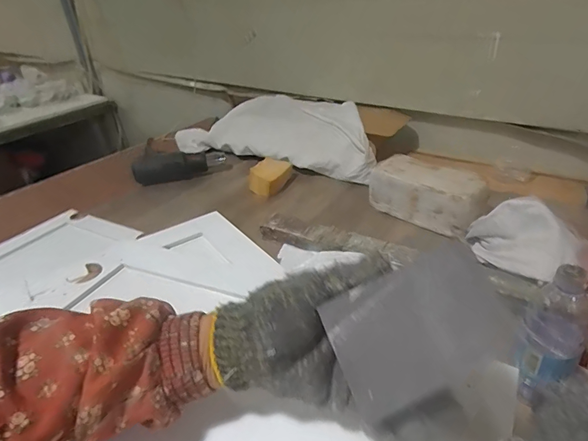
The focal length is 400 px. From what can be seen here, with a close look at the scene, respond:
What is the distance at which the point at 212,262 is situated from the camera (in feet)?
1.810

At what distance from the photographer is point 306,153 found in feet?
3.599

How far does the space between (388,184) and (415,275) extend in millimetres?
648

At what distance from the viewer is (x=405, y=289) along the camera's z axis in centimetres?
23.2

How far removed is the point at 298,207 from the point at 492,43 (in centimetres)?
65.7

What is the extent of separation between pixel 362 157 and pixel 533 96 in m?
0.498

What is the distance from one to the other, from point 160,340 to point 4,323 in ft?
0.307

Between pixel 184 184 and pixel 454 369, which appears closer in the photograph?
pixel 454 369

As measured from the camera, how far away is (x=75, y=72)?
2.256 m

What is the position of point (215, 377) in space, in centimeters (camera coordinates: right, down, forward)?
(-5.2, 10.5, 27.5)

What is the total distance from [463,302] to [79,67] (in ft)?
8.277

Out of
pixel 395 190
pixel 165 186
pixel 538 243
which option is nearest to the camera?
pixel 538 243

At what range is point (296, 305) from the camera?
24.8 centimetres

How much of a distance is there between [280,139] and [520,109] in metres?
0.676

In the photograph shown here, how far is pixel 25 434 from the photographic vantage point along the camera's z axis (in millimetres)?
246

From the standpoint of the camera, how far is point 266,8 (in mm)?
1747

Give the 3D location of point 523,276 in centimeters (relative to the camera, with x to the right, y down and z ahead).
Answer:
(36.7, 9.0, 61.6)

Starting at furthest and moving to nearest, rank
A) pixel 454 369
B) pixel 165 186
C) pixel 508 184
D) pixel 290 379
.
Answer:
1. pixel 165 186
2. pixel 508 184
3. pixel 290 379
4. pixel 454 369

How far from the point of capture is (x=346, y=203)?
3.190 feet

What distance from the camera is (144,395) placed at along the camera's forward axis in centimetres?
25.6

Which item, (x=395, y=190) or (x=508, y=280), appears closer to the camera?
(x=508, y=280)

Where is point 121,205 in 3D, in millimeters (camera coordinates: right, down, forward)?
(-446, -40, 1094)
